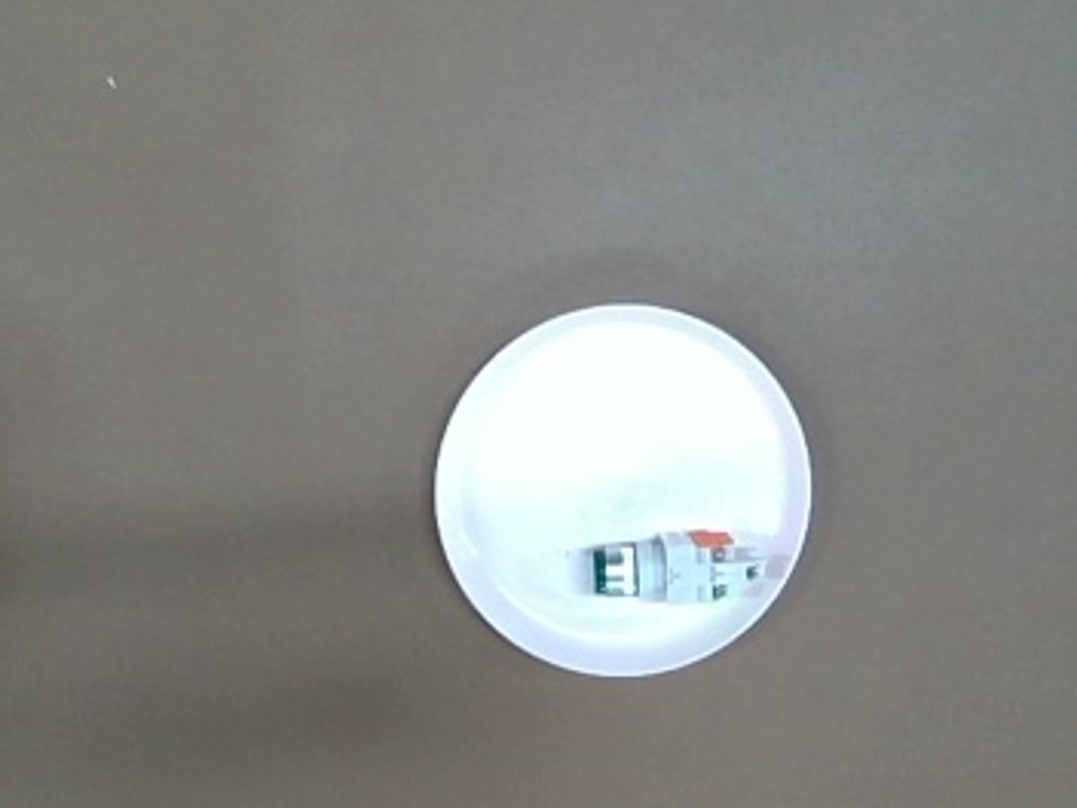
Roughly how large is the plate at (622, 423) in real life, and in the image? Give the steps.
Actual span ≈ 18.5 cm
Edge pixels: (436, 491), (809, 491)
Span in pixels = 809 - 436 = 373 px
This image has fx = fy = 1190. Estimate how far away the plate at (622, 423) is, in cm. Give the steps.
Depth = focal length * actual span / span in pixels = 1190 * 18.5 / 373 = 59.0 cm
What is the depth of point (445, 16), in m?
0.565
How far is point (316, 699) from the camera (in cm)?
62.4
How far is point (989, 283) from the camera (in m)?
0.577
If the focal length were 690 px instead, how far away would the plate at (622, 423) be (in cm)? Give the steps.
Depth = focal length * actual span / span in pixels = 690 * 18.5 / 373 = 34.2 cm
